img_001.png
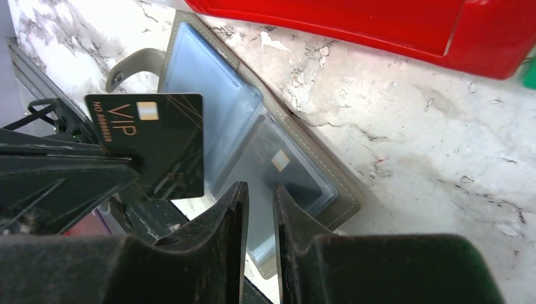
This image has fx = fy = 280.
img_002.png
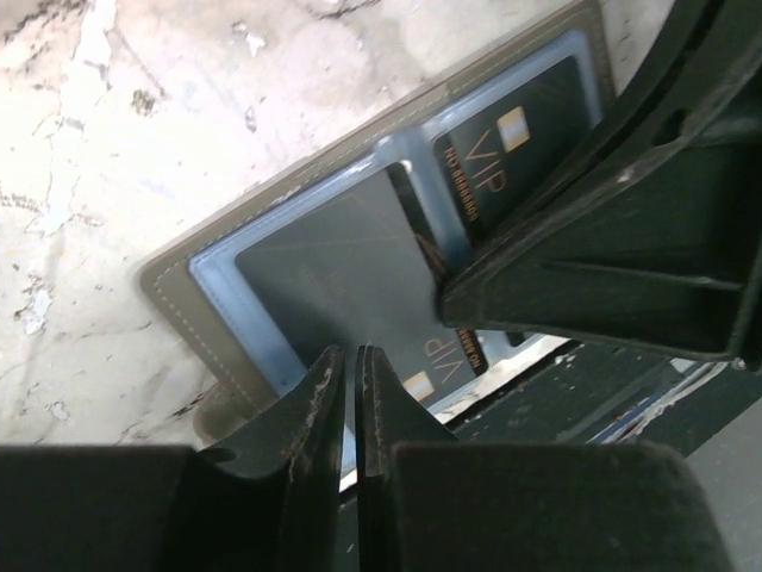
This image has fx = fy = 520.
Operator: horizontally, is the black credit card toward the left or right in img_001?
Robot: left
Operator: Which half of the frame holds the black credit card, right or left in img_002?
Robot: right
